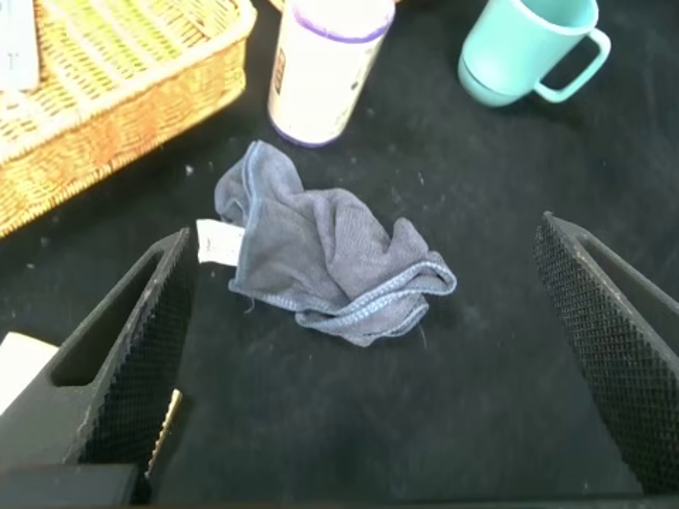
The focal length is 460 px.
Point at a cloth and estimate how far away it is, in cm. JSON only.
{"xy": [331, 255], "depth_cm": 27.2}
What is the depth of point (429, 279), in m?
0.26
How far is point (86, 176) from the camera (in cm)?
29.4
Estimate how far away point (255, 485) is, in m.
0.25
